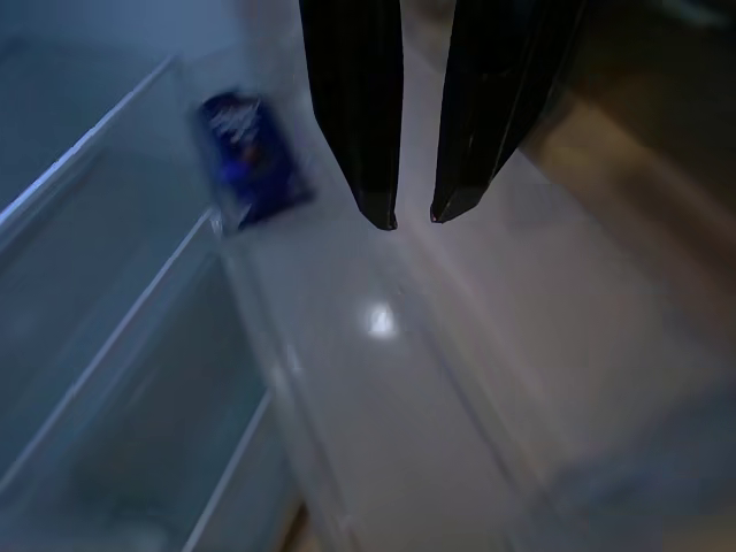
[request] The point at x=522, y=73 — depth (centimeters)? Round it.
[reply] approx. 7cm
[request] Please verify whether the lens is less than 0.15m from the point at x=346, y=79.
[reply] yep
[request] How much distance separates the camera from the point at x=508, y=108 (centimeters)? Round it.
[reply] approx. 7cm
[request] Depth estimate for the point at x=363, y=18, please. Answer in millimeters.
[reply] approx. 60mm
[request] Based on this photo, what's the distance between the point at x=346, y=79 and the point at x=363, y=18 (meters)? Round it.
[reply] approx. 0.01m
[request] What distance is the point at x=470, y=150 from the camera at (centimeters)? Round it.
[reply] approx. 8cm
